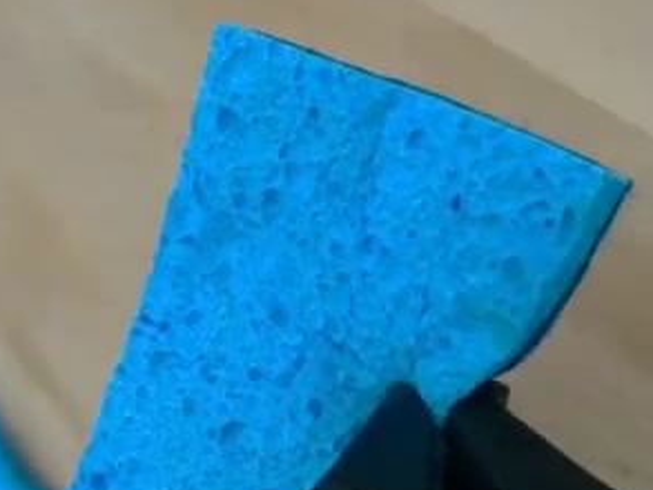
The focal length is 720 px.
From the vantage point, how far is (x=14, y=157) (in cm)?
30.0

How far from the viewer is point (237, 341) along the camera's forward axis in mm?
118

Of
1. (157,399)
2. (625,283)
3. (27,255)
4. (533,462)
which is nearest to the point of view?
(533,462)

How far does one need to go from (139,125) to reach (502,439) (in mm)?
215

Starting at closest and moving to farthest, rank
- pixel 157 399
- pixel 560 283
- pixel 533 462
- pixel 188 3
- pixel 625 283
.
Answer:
1. pixel 533 462
2. pixel 560 283
3. pixel 157 399
4. pixel 625 283
5. pixel 188 3

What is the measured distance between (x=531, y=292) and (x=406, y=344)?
19mm

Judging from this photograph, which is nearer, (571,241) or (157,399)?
(571,241)

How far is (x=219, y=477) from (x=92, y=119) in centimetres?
19.6

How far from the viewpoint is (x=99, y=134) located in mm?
277

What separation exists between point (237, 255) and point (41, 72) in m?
0.215

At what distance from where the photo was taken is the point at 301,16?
9.18 inches

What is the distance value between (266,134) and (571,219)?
50 millimetres

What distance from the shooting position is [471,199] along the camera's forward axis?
0.101 m

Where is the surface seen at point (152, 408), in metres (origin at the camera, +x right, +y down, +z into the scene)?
(-0.030, 0.028, 0.124)

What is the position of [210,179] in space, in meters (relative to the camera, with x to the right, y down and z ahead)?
(-0.019, -0.011, 0.123)

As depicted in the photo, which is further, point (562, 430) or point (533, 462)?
point (562, 430)

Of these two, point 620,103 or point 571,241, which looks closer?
point 571,241

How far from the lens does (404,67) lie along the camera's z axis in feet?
0.698

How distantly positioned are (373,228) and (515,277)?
2.3 centimetres

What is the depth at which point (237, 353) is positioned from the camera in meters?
0.118

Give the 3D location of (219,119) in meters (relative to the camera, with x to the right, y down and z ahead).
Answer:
(-0.018, -0.021, 0.122)

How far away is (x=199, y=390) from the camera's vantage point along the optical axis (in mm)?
120

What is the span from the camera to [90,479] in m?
0.128
